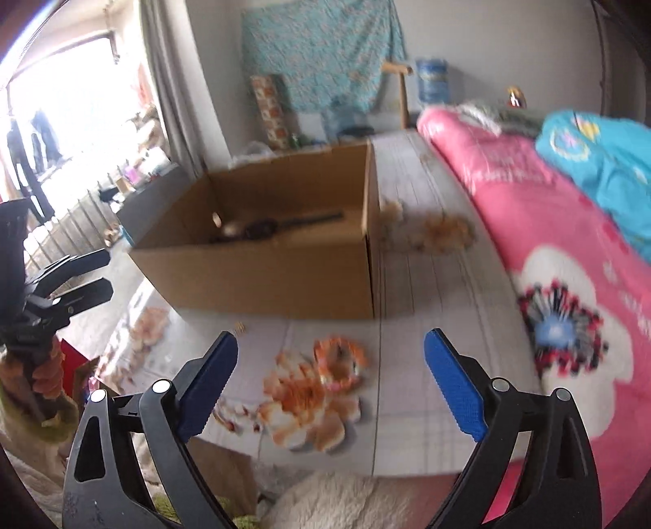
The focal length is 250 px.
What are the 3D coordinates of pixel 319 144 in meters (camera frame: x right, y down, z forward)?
(-0.114, -1.108, 2.038)

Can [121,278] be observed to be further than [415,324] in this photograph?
Yes

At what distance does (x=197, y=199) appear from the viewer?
0.347 meters

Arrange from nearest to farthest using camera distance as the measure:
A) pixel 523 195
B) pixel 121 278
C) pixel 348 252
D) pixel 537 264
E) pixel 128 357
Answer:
1. pixel 348 252
2. pixel 537 264
3. pixel 128 357
4. pixel 523 195
5. pixel 121 278

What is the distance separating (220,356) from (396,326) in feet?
0.567

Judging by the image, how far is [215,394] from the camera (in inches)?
3.07

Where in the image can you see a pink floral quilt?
(549, 227)

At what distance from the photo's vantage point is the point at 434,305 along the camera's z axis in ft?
0.737

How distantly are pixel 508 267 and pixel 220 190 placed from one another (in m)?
0.449

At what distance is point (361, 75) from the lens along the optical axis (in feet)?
5.051

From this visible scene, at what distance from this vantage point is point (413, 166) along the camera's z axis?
1.465 feet

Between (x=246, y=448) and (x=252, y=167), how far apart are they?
37.6 centimetres

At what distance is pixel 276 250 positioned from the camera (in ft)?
0.598

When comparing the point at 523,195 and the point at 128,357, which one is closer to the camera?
the point at 128,357

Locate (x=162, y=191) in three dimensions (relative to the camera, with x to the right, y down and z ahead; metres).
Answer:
(-1.102, -0.496, 1.294)

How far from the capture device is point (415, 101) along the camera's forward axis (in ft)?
5.294

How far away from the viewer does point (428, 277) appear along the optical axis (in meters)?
0.252

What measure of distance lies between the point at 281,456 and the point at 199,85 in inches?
79.60
